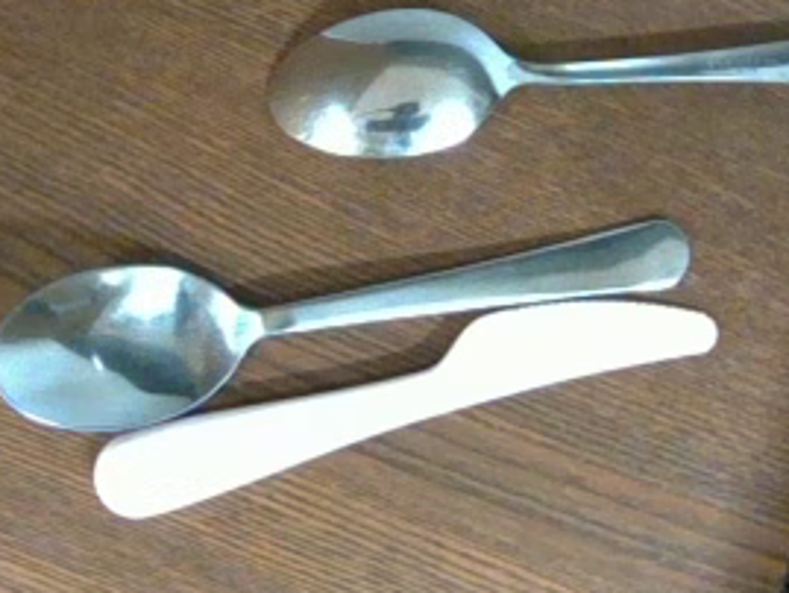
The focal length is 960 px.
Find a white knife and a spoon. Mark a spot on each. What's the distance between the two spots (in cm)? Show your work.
White knife: at (192, 459), depth ~ 24.8 cm
Spoon: at (400, 77), depth ~ 26.6 cm
Offset in the image plane ~ 11.6 cm
Depth offset = 26.6 - 24.8 = 1.8 cm
Total distance = sqrt(offset in the image plane**2 + depth offset**2) = sqrt(11.6**2 + 1.8**2) = 11.7 cm
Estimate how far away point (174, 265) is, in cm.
25.8
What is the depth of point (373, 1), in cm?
27.4
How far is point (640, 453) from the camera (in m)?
0.26
